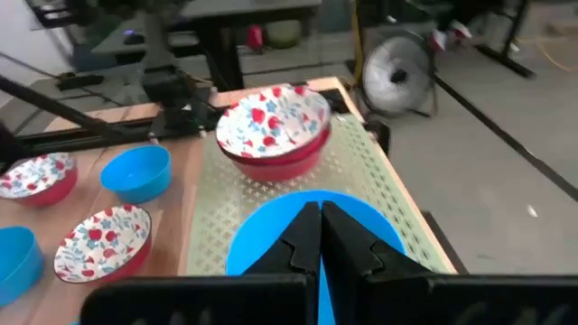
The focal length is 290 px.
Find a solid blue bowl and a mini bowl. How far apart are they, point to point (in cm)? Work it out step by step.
Solid blue bowl: pixel (13, 249), depth ≈ 43.2 cm
Mini bowl: pixel (103, 251), depth ≈ 42.1 cm
Difference across the image ≈ 14.2 cm
Depth difference = 43.2 − 42.1 = 1.1 cm
Total distance = √(difference across the image² + depth difference²) = √(14.2² + 1.1²) = 14.2 cm
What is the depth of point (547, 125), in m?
2.003
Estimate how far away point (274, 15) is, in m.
0.993
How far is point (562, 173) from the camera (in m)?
1.657
